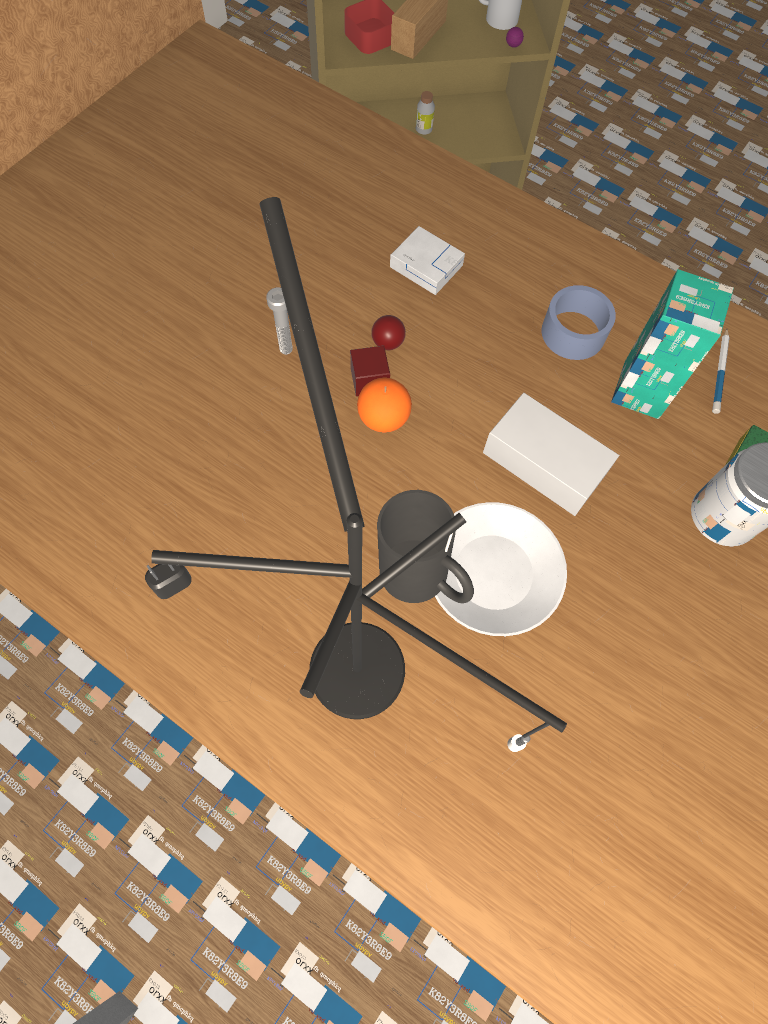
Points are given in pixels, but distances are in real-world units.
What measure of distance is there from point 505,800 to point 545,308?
0.681 meters

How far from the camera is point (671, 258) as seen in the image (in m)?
2.196

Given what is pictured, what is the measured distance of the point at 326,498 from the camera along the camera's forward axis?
3.104 ft

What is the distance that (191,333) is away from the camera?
1.040 meters

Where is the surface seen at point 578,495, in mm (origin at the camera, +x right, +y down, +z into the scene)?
(240, -20, 902)

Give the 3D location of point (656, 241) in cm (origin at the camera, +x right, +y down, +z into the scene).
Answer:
(82.6, -82.0, 222.1)

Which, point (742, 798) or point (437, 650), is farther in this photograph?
point (742, 798)

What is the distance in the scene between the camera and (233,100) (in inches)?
48.25

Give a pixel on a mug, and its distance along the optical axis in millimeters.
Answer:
(408, 531), 738 millimeters

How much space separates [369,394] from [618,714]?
0.491 meters

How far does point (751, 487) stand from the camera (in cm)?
82.6

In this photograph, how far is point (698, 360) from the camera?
881mm

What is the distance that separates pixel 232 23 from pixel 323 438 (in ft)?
8.958

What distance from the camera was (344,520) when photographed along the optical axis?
1.447 feet

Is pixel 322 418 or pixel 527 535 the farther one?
pixel 527 535

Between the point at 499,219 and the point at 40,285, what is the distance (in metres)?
0.695

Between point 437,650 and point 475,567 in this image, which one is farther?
point 475,567

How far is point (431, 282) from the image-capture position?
106.1cm
